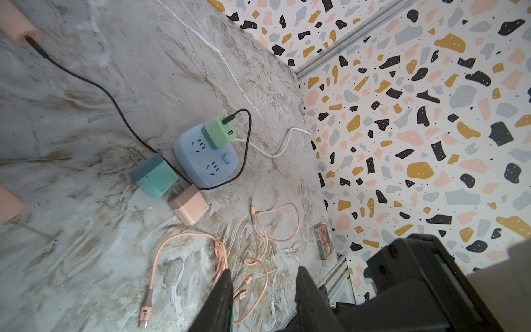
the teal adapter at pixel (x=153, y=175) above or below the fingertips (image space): Above.
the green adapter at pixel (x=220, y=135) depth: 29.7 centimeters.
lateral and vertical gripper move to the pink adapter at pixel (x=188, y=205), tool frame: Left: 10.8 centimeters; down: 7.5 centimeters.
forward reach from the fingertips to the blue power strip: 20.2 centimeters.
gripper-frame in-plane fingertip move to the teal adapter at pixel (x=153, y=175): Left: 14.3 centimeters; down: 2.6 centimeters.
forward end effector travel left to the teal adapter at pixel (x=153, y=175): 15.6 centimeters.
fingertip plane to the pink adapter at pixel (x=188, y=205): 16.0 centimeters.
